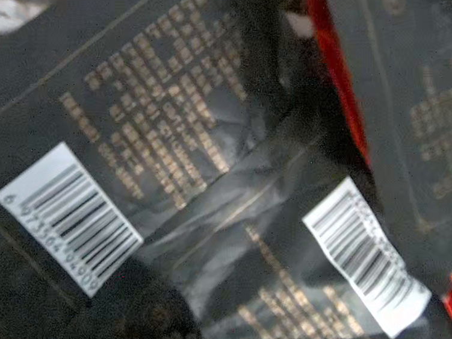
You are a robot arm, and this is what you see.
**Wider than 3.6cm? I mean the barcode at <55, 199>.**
No

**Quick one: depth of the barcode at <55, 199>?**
Approx. 7.8cm

